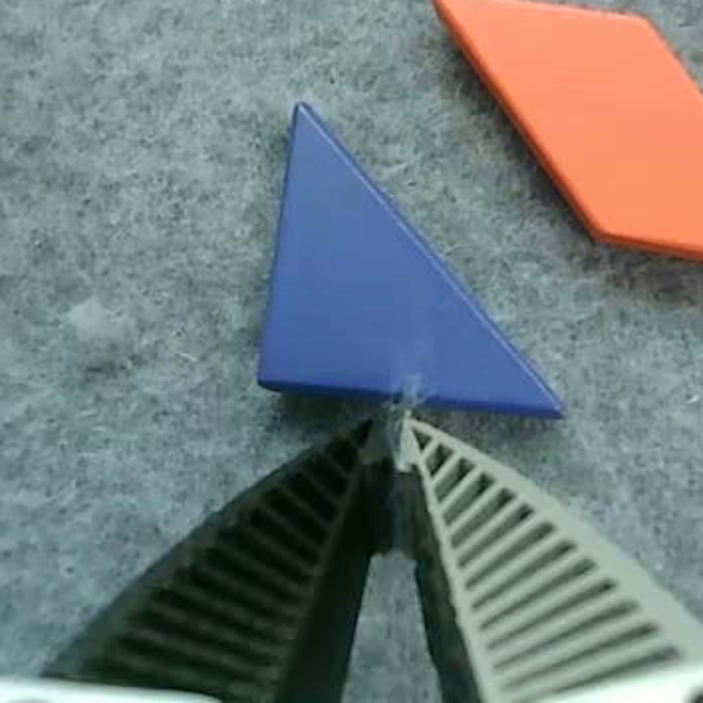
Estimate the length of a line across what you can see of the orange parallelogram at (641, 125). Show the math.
Actual span ~ 2.6 cm
Edges: (558, 188), (696, 84)
Apparent span = sqrt((696 - 558)**2 + (188 - 84)**2) = 173 px
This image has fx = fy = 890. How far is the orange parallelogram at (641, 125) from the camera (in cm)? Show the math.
Distance = focal length * actual span / apparent span = 890 * 2.6 / 173 = 13.4 cm
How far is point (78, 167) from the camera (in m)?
0.153
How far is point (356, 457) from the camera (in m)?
0.122
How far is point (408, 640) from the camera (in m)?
0.133
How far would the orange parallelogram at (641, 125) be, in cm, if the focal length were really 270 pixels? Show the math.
Distance = focal length * actual span / apparent span = 270 * 2.6 / 173 = 4.1 cm
